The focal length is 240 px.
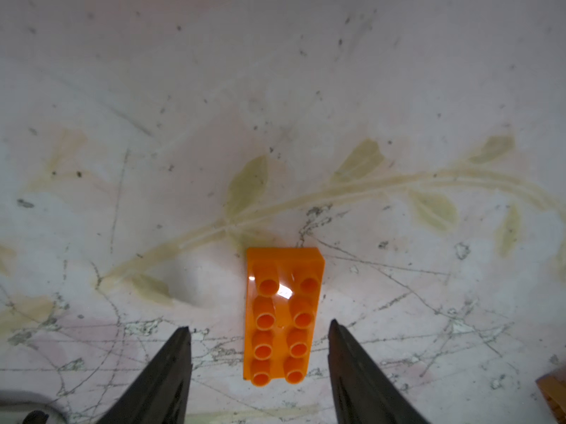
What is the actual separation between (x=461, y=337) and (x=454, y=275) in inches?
1.77

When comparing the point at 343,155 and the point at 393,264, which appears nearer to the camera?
the point at 343,155

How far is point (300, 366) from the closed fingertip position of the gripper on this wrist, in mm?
31

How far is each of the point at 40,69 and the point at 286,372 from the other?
14.2 cm

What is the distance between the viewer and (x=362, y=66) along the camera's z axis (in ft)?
0.275

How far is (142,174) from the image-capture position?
0.082 metres

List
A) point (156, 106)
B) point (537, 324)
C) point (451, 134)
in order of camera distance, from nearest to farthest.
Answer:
point (156, 106), point (451, 134), point (537, 324)

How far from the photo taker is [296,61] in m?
0.079

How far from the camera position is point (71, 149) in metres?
0.074

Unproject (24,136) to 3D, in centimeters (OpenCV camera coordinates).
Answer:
(-8.5, -2.3, 7.0)

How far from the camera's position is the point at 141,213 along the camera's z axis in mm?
87

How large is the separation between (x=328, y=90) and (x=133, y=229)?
8.7cm

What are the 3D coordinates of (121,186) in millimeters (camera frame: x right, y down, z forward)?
(-59, -9, 82)

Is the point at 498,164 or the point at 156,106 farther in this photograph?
the point at 498,164

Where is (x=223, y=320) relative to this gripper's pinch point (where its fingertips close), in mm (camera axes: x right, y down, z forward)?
(-20, 0, 16)

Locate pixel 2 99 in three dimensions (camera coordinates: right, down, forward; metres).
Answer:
(-0.088, -0.033, 0.065)

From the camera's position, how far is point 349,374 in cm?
8.0

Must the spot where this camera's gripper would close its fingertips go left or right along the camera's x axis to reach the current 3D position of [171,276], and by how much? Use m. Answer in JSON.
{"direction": "left", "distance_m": 0.039}

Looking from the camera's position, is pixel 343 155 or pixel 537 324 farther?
pixel 537 324

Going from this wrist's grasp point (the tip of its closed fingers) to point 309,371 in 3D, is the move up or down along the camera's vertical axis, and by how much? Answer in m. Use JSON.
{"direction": "down", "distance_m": 0.035}

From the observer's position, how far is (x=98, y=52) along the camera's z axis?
0.219 ft

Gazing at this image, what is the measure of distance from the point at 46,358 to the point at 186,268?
8.0 centimetres

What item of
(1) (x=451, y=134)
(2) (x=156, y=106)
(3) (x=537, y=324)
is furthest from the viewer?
(3) (x=537, y=324)

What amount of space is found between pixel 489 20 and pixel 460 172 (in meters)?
0.050

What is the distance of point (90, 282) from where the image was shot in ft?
0.303

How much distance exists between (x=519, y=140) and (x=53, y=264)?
0.194 m

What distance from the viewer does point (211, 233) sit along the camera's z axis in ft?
0.312
